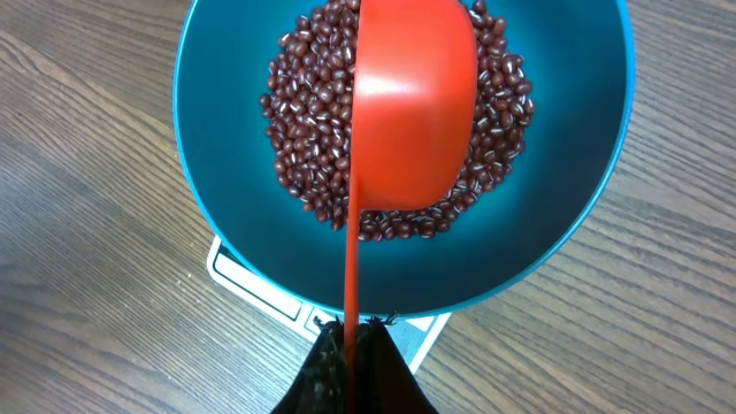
[request] How far from the camera would you say the spot at pixel (69, 292) is?
(A) 15.1 centimeters
(B) 29.4 centimeters
[reply] B
[request] Let me know the depth of the spot at pixel (365, 137).
(A) 7.5 centimeters
(B) 10.5 centimeters
[reply] B
[request] The spot at pixel (28, 347) or the spot at pixel (488, 324): which one is farther away from the camera?
(A) the spot at pixel (488, 324)
(B) the spot at pixel (28, 347)
[reply] B
